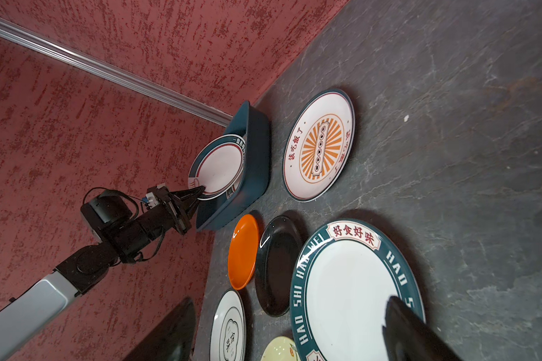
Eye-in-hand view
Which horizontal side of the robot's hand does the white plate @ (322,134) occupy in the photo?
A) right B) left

A)

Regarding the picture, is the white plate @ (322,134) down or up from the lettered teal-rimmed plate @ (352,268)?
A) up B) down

A)

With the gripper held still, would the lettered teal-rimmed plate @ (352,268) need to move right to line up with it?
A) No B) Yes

A)

